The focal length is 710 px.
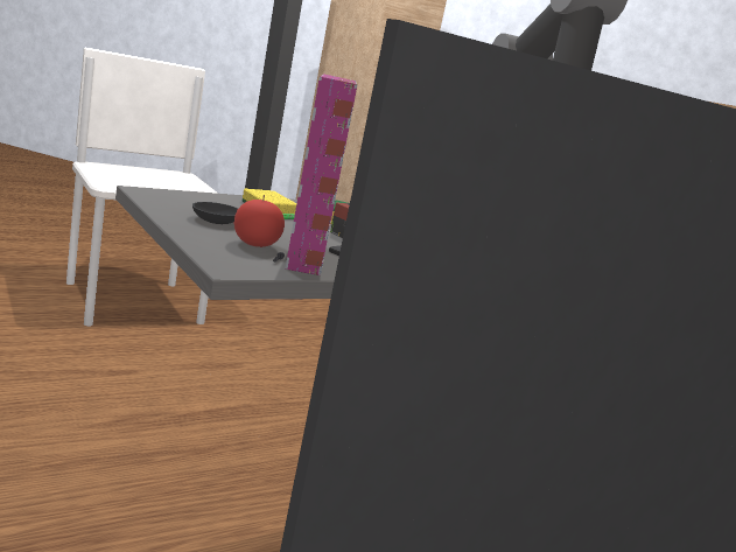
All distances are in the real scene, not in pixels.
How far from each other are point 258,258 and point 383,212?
18.94 inches

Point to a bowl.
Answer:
[215,209]

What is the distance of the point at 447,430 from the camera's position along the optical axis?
2.704ft

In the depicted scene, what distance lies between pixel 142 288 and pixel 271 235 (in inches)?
68.82

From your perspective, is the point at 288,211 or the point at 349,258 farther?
the point at 288,211

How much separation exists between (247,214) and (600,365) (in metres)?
0.577

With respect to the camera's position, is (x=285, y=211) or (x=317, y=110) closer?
(x=317, y=110)

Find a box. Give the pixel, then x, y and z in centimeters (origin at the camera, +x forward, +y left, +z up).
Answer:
(321, 173), at (104.1, 6.9, 15.1)

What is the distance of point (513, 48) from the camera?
5.230 feet

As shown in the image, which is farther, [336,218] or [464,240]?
[336,218]

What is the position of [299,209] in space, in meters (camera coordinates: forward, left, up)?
(1.055, 0.103, 0.099)

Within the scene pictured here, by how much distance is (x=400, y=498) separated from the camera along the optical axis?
2.700 feet

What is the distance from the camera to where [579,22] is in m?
1.396

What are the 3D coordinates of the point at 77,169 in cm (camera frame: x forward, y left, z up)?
(239.6, 98.5, 36.0)

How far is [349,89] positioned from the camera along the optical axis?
1007 mm

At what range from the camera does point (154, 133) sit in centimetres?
259.3

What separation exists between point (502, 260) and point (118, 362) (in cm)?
163.9

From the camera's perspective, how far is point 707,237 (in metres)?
0.974

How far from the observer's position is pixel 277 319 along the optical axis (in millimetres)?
2716
